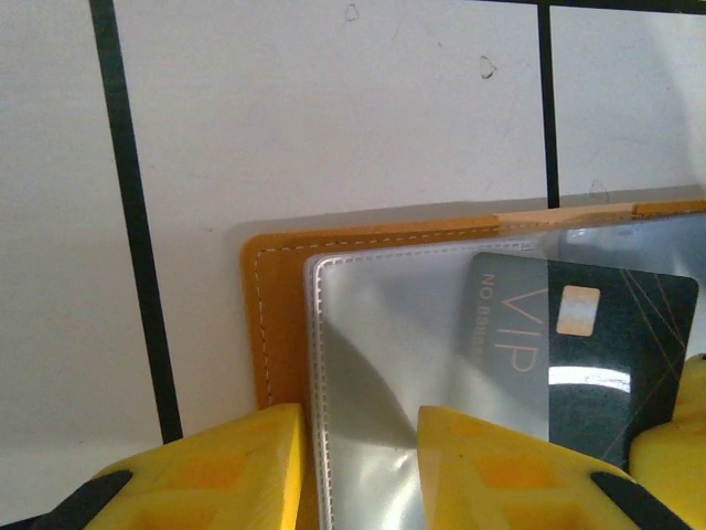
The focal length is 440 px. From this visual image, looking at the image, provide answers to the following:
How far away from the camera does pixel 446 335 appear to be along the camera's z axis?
0.094m

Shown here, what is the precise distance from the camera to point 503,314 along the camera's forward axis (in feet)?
0.314

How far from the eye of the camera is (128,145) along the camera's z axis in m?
0.081

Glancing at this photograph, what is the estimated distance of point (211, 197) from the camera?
0.086 meters

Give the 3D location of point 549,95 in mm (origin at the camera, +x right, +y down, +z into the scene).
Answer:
(51, -44, 111)

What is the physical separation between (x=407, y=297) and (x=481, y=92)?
5.4 centimetres

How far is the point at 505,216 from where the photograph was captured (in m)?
0.109

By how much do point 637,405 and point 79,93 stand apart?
0.447 feet

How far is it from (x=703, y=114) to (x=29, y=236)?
176 millimetres

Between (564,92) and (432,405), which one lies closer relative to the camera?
(432,405)

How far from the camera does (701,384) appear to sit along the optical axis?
0.354ft

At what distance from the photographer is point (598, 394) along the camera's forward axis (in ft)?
0.333

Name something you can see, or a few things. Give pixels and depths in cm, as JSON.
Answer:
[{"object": "open orange-brown leather-like card holder", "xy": [277, 320], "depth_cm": 9.2}, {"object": "white tiled desk", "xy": [332, 110], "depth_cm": 9.3}]

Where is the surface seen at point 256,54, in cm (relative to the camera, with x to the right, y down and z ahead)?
(-1.9, -4.3, 8.7)

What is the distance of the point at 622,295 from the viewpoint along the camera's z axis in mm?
99

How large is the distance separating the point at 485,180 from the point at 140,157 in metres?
0.077

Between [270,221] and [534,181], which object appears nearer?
[270,221]
